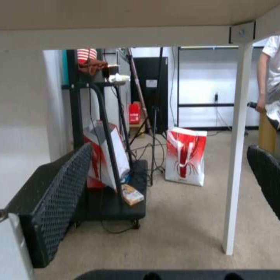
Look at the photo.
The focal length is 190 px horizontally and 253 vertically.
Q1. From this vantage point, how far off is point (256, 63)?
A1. Approx. 2.72 m.

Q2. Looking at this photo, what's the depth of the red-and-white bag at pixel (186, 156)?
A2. Approx. 1.38 m.

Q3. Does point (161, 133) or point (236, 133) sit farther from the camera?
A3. Point (161, 133).

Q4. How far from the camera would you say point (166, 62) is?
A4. Approx. 2.75 m.

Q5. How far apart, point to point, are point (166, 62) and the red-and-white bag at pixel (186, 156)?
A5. Approx. 1.66 m.

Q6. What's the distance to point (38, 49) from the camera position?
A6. Approx. 0.70 m.

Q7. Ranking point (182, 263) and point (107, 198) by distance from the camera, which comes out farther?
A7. Point (107, 198).

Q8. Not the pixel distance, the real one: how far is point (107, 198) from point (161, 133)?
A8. Approx. 1.92 m.

